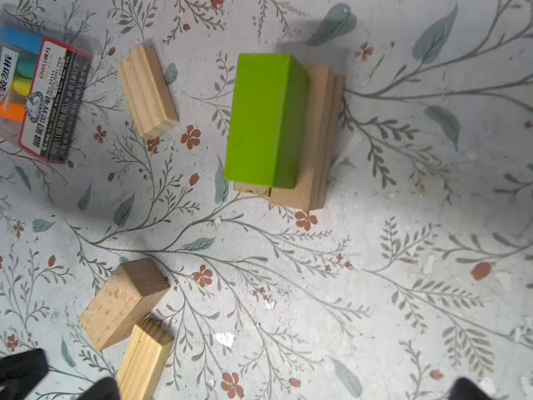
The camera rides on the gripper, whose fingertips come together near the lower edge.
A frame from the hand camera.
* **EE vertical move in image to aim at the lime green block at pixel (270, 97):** up
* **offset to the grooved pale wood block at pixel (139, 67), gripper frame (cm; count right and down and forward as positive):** -10.5, -5.8, 20.7
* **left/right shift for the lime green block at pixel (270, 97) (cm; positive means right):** -0.5
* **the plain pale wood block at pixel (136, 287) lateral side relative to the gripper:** left
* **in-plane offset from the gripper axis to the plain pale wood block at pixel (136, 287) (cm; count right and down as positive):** -10.1, 6.8
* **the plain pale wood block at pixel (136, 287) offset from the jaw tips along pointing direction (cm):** 12.6
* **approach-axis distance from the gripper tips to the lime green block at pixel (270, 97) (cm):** 10.7
